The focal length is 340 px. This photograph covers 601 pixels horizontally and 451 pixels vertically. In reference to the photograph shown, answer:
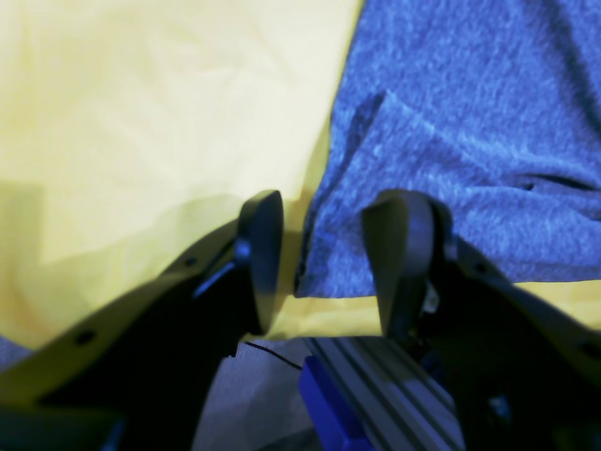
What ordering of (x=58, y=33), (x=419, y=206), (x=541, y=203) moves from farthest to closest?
(x=541, y=203) > (x=58, y=33) > (x=419, y=206)

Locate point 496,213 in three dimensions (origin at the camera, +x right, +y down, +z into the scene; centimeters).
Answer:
(10.7, -0.6, 17.5)

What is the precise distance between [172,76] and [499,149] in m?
0.17

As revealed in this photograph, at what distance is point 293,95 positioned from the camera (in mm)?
141

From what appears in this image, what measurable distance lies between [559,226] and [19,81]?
0.26 m

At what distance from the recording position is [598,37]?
0.599 ft

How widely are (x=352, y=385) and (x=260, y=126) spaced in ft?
1.16

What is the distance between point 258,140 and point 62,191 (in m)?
0.07

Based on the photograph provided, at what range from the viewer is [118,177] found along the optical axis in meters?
0.13

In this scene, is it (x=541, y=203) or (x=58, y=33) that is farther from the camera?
(x=541, y=203)

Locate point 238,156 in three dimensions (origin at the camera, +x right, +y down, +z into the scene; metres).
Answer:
(-0.024, -0.028, 0.141)

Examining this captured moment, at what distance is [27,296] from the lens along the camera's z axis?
13.3cm

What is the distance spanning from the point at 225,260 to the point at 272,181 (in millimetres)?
65

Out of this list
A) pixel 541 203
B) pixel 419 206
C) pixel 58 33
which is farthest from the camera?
pixel 541 203

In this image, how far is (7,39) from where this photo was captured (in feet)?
0.37

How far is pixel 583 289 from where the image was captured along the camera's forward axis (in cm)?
23.1

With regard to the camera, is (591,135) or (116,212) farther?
(591,135)

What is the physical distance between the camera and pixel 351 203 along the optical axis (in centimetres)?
15.2

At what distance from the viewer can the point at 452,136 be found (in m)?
0.17

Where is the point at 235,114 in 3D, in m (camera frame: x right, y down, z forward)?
(-0.025, -0.043, 0.137)

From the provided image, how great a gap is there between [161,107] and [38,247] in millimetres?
65

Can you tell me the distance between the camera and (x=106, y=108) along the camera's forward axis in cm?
12.5
